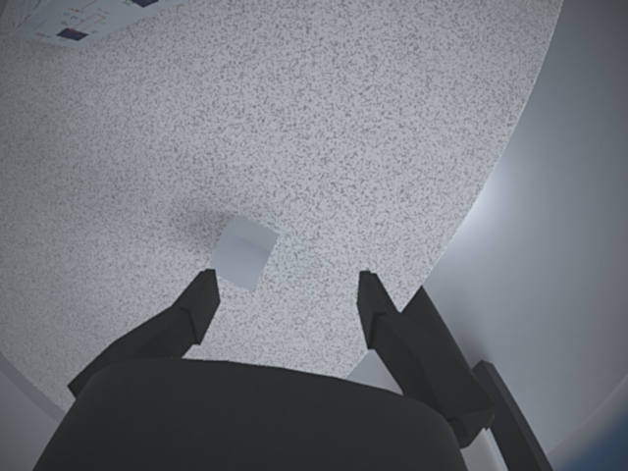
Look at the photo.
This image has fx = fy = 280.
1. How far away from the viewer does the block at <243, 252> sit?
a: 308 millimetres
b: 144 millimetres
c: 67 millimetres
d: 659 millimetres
b
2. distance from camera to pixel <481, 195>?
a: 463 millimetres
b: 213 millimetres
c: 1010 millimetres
c
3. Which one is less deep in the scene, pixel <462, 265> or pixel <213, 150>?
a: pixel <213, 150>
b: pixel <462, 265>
a
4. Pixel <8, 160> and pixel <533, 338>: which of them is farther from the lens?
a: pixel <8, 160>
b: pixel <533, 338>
b
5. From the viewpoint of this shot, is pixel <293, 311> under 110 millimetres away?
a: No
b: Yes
a
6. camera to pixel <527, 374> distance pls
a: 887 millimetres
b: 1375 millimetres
b
